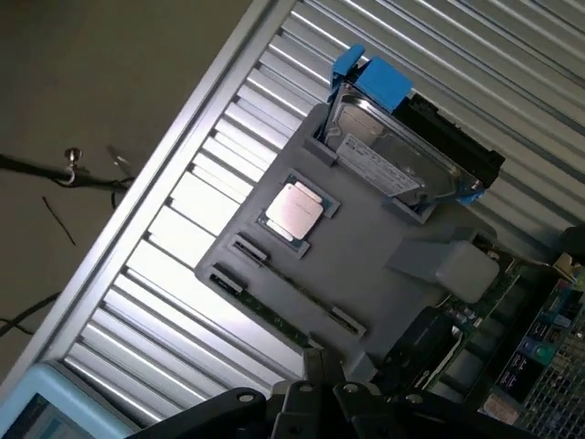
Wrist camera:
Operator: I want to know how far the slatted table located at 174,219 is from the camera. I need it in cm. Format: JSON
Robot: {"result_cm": 35.1}
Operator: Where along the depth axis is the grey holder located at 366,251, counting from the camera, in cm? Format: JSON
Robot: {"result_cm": 34.3}
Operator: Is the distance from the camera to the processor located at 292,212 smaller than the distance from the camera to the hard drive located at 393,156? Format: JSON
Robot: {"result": false}
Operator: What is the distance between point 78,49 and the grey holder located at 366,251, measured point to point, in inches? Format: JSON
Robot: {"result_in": 54.2}
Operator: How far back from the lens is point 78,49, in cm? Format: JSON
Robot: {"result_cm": 124.7}
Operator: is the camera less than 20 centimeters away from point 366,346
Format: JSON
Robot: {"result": false}
